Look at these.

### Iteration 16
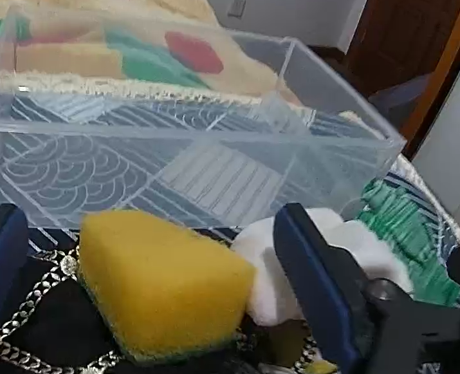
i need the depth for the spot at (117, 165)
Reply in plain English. 181 mm, roughly.

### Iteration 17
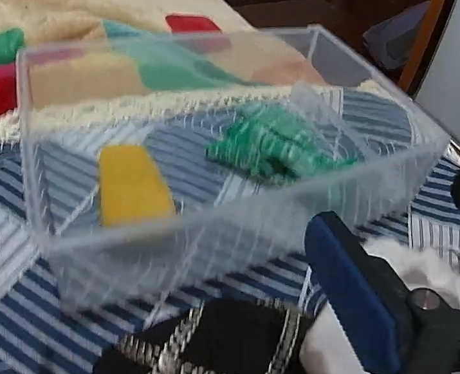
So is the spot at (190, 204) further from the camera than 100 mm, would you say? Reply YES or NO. YES

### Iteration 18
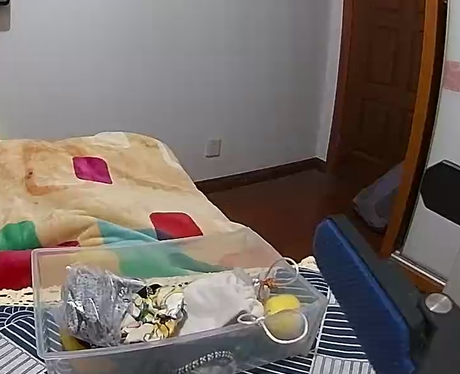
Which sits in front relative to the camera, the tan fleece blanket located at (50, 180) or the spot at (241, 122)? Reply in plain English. The tan fleece blanket located at (50, 180) is closer to the camera.
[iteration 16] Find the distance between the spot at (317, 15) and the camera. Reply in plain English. I'd say 2114 mm.
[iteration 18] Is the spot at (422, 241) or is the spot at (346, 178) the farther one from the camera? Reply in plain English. The spot at (346, 178) sits farther back.
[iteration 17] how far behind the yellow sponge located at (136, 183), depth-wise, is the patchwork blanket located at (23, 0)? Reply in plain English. Depth difference is 292 mm.
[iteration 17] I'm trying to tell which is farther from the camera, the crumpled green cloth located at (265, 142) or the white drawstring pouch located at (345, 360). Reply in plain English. It would be the crumpled green cloth.
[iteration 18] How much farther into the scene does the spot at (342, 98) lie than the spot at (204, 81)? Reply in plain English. Approximately 479 mm.
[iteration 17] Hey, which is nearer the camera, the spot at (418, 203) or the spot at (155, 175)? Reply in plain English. The spot at (155, 175).
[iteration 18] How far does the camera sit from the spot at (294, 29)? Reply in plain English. That's 2134 mm.
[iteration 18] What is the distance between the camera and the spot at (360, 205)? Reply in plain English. Depth: 1979 mm.
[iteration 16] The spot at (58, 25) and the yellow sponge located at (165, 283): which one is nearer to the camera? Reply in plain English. That would be the yellow sponge located at (165, 283).
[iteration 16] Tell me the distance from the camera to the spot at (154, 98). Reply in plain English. Looks like 340 mm.
